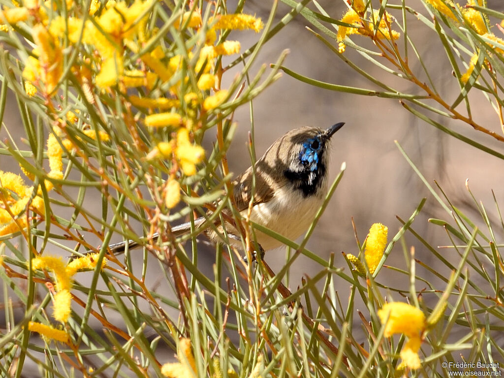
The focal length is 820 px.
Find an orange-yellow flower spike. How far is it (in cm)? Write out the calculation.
Position in the image: (375, 245)
Edge pixels: (370, 272), (380, 223)
Apparent size = √((380 − 370)² + (272 − 223)²) = 50 px
Physical size ≈ 2.4 cm
Depth = focal length × physical size ÷ apparent size = 820 × 2.4 ÷ 50 = 39.4 cm
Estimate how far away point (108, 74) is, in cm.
32.9
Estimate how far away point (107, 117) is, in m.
0.362
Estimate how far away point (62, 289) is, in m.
0.363
